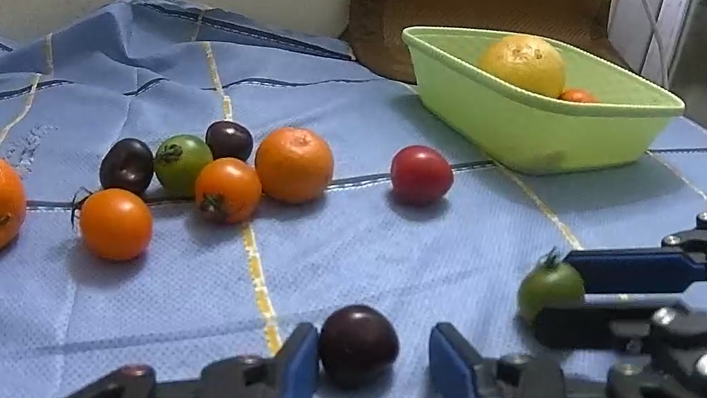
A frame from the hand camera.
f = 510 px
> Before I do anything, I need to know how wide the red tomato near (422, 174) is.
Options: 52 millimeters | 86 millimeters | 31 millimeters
31 millimeters
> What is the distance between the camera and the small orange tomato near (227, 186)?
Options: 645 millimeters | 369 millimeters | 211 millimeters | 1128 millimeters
211 millimeters
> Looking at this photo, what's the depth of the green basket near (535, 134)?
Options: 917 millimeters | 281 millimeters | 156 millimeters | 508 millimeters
281 millimeters
